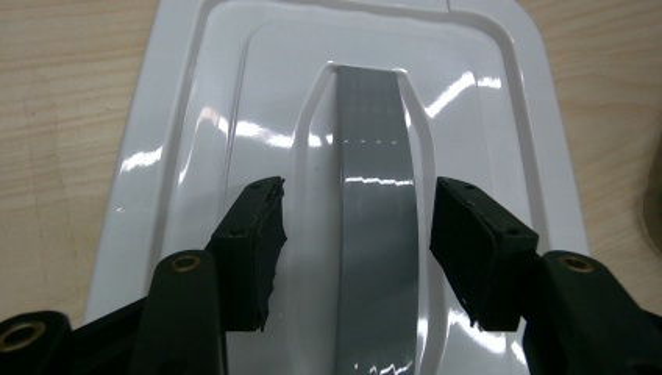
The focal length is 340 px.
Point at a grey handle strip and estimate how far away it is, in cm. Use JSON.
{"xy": [378, 302], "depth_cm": 10.7}
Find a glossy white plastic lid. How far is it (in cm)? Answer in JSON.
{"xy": [233, 122], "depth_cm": 13.7}
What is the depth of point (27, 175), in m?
0.12
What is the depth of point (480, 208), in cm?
8.1
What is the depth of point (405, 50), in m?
0.16
